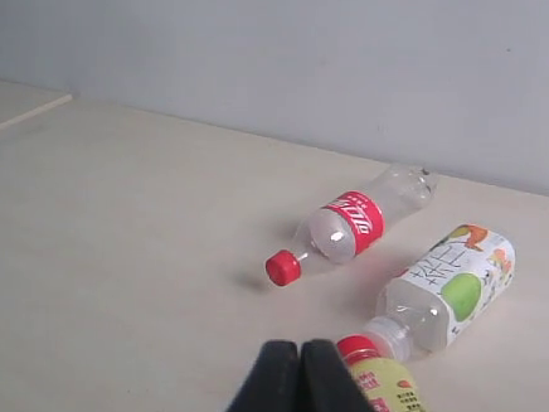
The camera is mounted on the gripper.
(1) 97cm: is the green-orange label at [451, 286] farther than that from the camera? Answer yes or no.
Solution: no
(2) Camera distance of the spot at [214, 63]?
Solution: 92.3cm
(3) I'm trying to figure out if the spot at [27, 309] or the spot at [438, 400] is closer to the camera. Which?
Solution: the spot at [438, 400]
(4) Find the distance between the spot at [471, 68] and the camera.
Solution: 71.6cm
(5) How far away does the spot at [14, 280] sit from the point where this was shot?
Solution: 65.9cm
